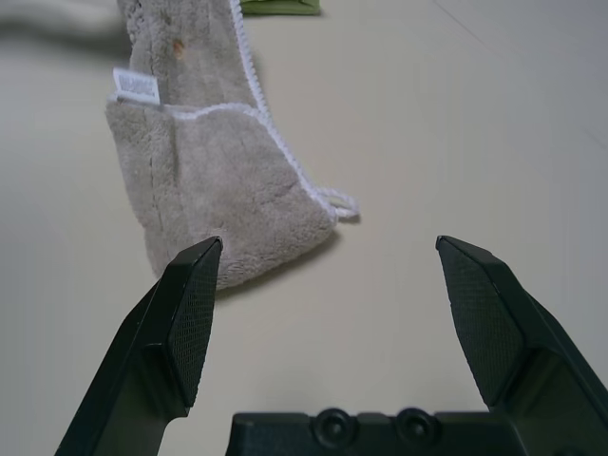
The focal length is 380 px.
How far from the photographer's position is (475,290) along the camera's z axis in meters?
0.10

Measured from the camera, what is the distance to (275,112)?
321 mm

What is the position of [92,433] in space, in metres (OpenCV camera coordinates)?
(-0.034, 0.034, 0.062)

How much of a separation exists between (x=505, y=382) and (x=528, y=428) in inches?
0.40

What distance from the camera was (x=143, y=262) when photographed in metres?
0.26

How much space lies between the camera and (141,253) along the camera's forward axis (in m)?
0.26

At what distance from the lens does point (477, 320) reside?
0.326 feet

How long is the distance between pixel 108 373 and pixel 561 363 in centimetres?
8.9

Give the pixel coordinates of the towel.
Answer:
[205, 161]

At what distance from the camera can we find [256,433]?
0.06 m

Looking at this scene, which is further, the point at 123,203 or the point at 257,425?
the point at 123,203

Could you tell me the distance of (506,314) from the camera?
85 mm

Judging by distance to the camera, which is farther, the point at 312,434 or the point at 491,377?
the point at 491,377

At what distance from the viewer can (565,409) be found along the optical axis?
7.3 centimetres

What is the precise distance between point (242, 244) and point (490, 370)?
164mm

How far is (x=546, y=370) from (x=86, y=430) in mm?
88

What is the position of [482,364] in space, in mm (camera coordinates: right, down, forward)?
(48, 35, 97)

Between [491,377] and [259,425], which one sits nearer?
[259,425]
